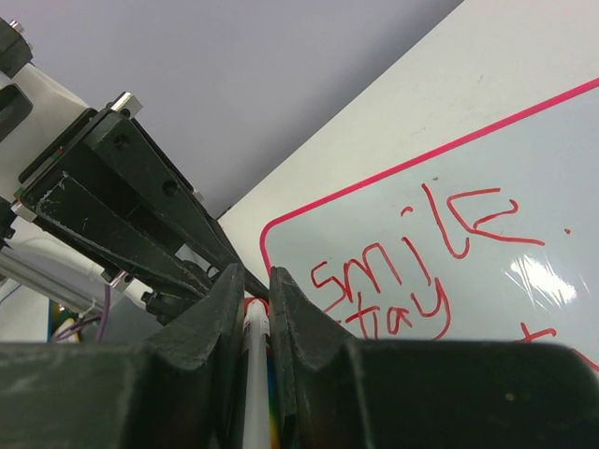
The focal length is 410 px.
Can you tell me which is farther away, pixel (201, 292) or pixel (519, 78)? pixel (519, 78)
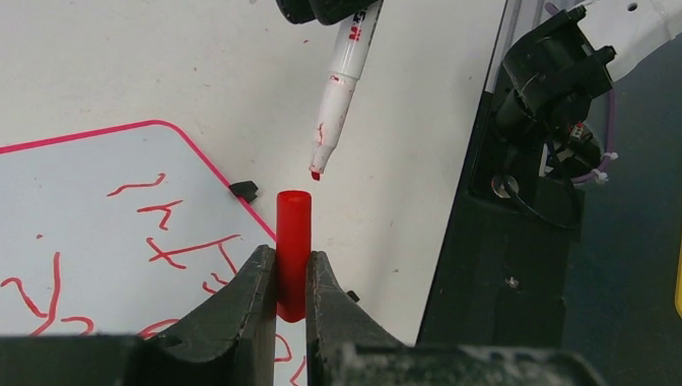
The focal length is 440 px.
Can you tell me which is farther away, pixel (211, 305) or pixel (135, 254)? pixel (135, 254)
